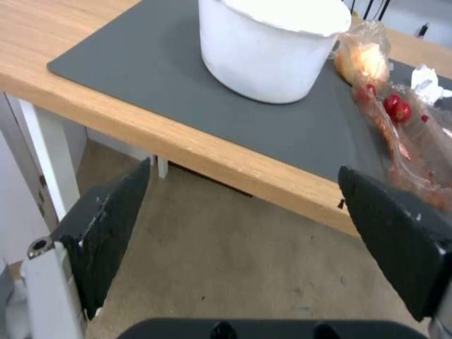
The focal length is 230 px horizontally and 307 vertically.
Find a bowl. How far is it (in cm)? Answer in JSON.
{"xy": [270, 47], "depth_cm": 26.4}
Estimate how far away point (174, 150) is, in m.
0.260
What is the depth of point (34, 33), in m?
0.316
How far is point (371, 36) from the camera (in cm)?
39.5
